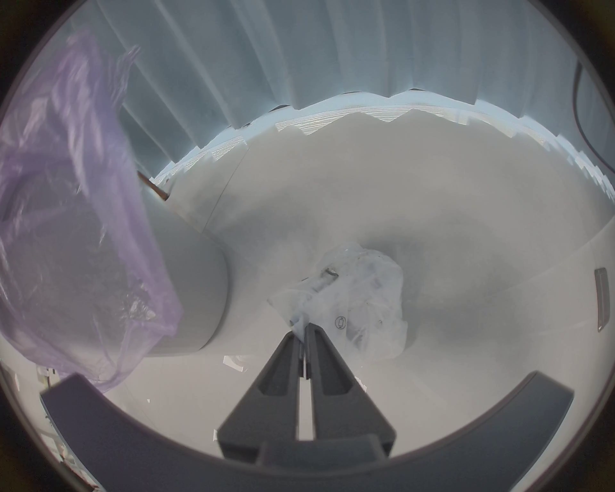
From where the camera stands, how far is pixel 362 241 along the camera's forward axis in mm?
187

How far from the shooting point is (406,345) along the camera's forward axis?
0.126 metres
